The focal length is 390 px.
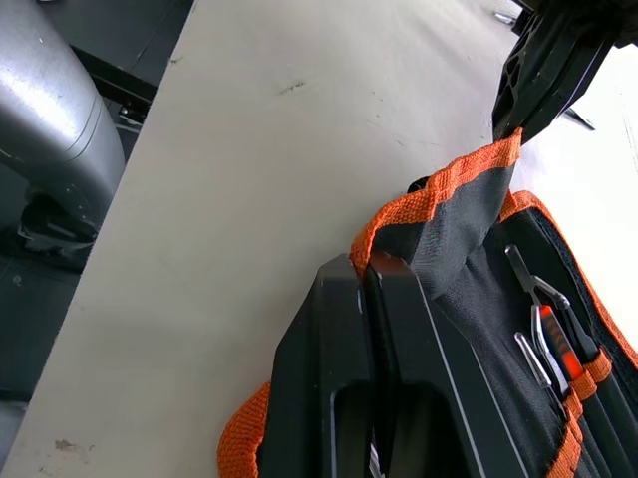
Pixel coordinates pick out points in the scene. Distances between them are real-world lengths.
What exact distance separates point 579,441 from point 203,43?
0.206 m

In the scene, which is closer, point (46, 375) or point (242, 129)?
point (46, 375)

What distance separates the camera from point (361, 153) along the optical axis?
15.6 cm

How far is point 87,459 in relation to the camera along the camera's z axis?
0.082 metres

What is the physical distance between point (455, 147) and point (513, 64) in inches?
1.87

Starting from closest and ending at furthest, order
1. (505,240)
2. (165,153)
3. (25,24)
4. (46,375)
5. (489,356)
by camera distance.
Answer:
(46,375), (165,153), (489,356), (505,240), (25,24)

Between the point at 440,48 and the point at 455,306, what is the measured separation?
154 mm

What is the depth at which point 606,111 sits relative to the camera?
1.095 ft

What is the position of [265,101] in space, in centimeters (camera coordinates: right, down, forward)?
(-1.9, -4.9, 14.2)

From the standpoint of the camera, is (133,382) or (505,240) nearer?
(133,382)

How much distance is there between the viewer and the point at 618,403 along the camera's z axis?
0.558 ft

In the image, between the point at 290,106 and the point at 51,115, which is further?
the point at 51,115

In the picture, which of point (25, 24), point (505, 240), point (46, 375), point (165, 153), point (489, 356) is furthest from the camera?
point (25, 24)

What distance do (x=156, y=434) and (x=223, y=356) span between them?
23mm

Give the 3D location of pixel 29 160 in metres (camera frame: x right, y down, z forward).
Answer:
(-0.233, -0.060, 0.313)

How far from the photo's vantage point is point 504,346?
154mm

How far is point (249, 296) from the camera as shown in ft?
0.370

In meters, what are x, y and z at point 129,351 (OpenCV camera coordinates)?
(-0.045, 0.028, 0.093)

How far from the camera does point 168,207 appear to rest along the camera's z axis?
0.110m

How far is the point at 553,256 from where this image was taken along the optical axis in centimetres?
19.0

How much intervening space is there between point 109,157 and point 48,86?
4.00 inches

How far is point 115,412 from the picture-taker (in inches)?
3.43
